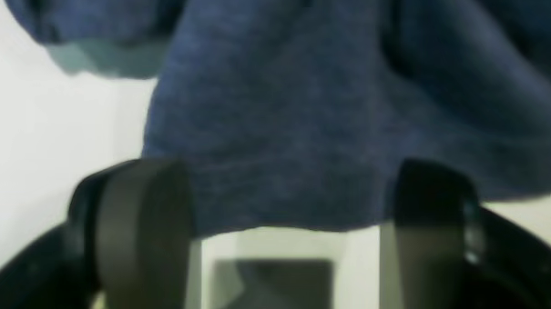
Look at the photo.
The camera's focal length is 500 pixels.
How far is the point at <74, 29> from me, looking through this camera? A rough figure will do. Say it as you would aloud.
Answer: five inches
Checking: how far is the point at <419, 98> from my camera right now? A rough figure will do. Say it as you would aloud.
Answer: five inches
What's the depth to the point at <171, 134>? A rough figure will do. Say it as you would aloud.
Answer: five inches
From where this photo was taken, how far away is the point at <27, 76>? A rough figure will do. Say it as you would aloud.
Answer: five inches
In the actual world, the point at <419, 98> is how far from the point at <286, 303>? A rough figure will do. Say it as you would aloud.
Answer: three inches
Range to the point at <21, 119>? A rough figure will do. Say it as you would aloud.
Answer: five inches
